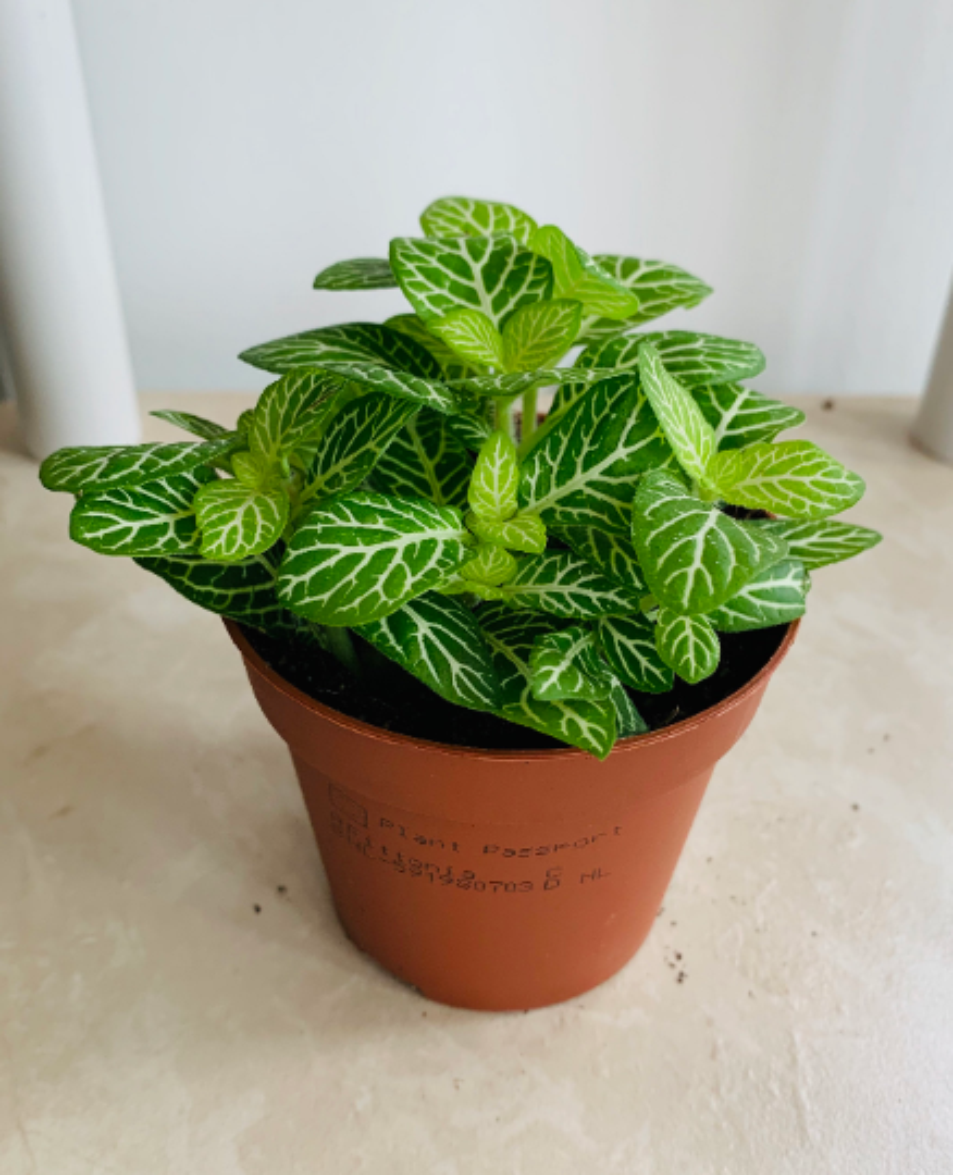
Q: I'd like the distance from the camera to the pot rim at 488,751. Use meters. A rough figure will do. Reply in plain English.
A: The camera is separated from the pot rim at 488,751 by 0.31 m.
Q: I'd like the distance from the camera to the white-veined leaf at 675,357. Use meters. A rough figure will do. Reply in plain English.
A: The camera is separated from the white-veined leaf at 675,357 by 0.32 m.
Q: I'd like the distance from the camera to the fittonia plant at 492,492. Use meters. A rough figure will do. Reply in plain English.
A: The camera is separated from the fittonia plant at 492,492 by 0.30 m.
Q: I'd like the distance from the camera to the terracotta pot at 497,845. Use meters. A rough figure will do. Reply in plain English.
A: The camera is separated from the terracotta pot at 497,845 by 0.33 m.
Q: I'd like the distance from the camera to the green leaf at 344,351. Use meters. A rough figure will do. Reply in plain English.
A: The camera is separated from the green leaf at 344,351 by 0.32 m.
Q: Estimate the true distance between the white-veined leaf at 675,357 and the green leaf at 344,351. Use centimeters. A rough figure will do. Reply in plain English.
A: The segment joining the white-veined leaf at 675,357 and the green leaf at 344,351 has a length of 7 cm.
